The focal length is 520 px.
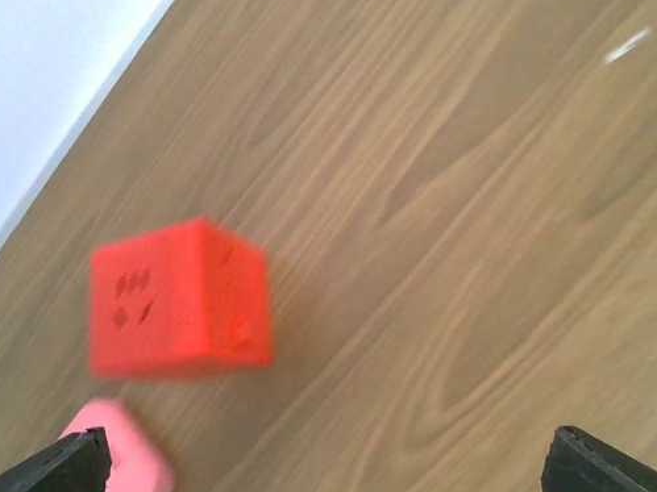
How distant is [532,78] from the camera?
24.0 cm

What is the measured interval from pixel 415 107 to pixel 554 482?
0.20 m

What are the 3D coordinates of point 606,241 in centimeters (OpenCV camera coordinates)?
(11.2, -0.2, 20.9)

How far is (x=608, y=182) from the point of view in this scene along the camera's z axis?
21.5 cm

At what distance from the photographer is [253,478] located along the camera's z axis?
9.24 inches

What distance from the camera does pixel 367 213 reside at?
0.825 feet

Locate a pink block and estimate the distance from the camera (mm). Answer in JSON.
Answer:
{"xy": [123, 476], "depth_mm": 241}

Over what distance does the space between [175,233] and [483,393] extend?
143 millimetres

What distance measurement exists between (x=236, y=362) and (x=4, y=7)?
24.6cm

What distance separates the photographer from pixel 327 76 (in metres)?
0.28

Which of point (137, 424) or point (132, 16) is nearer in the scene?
point (137, 424)

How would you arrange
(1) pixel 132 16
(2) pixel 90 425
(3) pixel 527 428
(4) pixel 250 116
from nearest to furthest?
(3) pixel 527 428 → (2) pixel 90 425 → (4) pixel 250 116 → (1) pixel 132 16

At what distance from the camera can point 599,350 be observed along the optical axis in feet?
0.65

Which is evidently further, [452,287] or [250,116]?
[250,116]

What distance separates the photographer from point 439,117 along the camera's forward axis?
0.827 feet

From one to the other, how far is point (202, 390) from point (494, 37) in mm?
225

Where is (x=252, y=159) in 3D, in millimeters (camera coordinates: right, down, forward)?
(-42, -47, 286)

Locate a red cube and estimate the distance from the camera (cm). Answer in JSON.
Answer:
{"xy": [178, 297], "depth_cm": 20.4}

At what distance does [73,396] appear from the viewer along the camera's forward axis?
0.944 ft
